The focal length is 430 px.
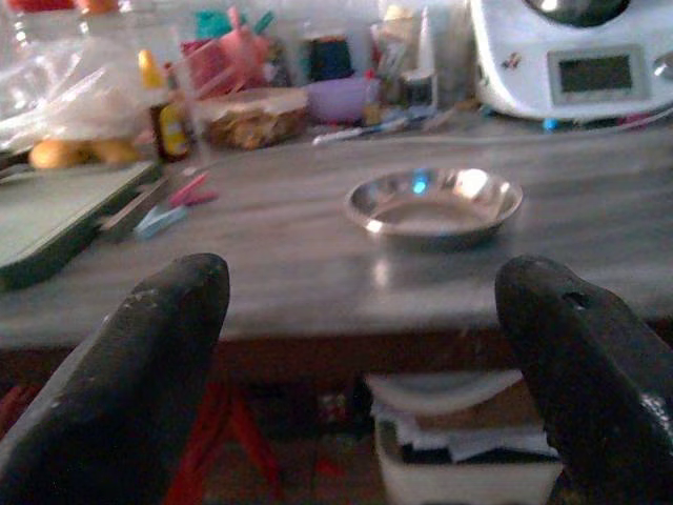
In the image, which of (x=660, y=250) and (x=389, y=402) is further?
(x=389, y=402)

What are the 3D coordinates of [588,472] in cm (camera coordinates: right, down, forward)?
(4.0, 3.5, 6.7)

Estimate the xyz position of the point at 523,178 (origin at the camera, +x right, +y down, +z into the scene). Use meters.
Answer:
(0.183, -0.072, 0.416)

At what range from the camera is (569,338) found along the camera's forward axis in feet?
0.234

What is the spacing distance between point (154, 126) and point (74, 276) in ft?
1.097

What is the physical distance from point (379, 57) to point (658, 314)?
679 mm

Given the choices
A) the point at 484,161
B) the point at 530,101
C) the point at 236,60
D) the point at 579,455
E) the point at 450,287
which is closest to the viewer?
the point at 579,455

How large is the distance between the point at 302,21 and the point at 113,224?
58.2 centimetres

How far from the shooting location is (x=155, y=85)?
60.3 centimetres

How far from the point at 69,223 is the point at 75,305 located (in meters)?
0.123

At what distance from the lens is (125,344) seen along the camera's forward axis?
63mm

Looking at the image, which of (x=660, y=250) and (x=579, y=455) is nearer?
(x=579, y=455)

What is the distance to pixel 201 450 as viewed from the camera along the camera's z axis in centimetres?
60.2

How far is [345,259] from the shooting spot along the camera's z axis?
322 millimetres

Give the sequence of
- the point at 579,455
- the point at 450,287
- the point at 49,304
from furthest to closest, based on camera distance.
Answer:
the point at 49,304 → the point at 450,287 → the point at 579,455

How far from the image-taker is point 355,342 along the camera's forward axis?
27.1cm

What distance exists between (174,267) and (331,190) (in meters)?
0.365

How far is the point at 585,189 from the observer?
380mm

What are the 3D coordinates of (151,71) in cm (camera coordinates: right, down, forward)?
(-25.6, -25.2, 59.4)

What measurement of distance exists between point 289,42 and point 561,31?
1.545 ft

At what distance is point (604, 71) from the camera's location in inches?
21.78

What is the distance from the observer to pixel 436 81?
0.754m

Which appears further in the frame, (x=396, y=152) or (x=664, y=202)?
(x=396, y=152)
